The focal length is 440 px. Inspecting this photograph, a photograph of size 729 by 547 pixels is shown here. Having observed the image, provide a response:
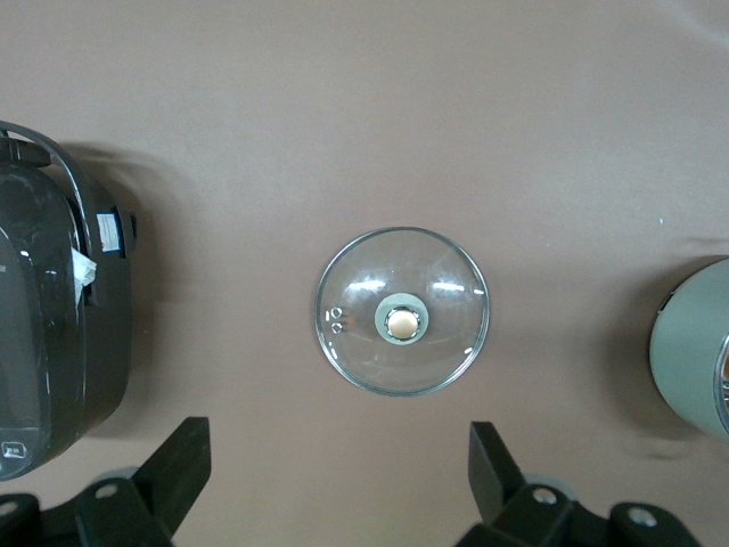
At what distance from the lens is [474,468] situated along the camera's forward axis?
0.471ft

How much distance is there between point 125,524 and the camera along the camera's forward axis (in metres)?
0.089

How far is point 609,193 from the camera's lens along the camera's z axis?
59.1 cm

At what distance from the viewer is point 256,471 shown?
653 mm

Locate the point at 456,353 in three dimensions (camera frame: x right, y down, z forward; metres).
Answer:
(0.124, 0.106, 0.623)

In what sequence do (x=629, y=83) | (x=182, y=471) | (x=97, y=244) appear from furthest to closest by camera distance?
(x=629, y=83) → (x=97, y=244) → (x=182, y=471)

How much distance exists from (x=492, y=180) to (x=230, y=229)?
0.362m

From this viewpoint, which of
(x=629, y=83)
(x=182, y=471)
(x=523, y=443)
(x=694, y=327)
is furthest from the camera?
(x=523, y=443)

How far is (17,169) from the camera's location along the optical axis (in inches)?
17.87

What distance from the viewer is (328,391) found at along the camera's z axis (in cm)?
63.5

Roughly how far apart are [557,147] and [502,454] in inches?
21.77

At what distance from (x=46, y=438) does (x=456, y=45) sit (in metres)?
0.664

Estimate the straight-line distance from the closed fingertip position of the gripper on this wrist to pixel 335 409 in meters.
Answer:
0.492

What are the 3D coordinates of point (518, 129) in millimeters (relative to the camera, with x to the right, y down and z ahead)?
(200, -197, 582)

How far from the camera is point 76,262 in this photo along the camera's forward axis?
0.460 meters

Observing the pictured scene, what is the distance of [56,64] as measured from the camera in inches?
22.86

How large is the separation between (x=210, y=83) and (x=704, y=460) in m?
0.876

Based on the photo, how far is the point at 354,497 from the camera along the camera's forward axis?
656 millimetres

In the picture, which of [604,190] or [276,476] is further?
[276,476]

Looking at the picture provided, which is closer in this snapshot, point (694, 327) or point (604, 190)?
point (694, 327)

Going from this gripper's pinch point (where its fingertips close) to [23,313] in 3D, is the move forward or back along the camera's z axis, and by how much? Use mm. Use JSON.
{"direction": "forward", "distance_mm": 268}

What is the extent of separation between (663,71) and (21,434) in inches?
34.19

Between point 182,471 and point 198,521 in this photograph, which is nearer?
point 182,471

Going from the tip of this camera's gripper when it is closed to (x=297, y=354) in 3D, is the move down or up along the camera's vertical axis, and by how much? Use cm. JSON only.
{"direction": "down", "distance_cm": 4.7}

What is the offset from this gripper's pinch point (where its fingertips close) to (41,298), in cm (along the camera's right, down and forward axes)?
(-31.8, -4.3, 27.6)

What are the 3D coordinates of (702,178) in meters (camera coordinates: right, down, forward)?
(0.448, -0.134, 0.586)

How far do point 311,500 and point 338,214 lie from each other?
1.396 ft
